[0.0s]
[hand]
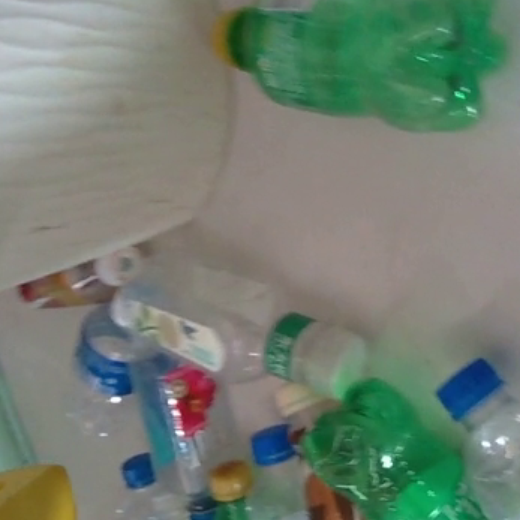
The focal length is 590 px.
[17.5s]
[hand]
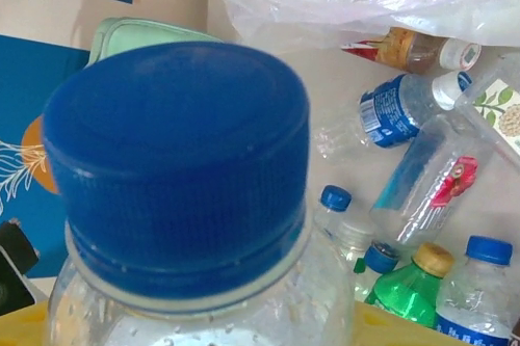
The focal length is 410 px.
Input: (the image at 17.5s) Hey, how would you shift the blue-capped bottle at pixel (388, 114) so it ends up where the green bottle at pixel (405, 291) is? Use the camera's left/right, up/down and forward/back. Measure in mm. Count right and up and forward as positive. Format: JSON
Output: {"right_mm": 12, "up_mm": -162, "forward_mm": -8}
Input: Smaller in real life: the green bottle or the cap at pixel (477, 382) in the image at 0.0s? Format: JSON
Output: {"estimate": "cap"}
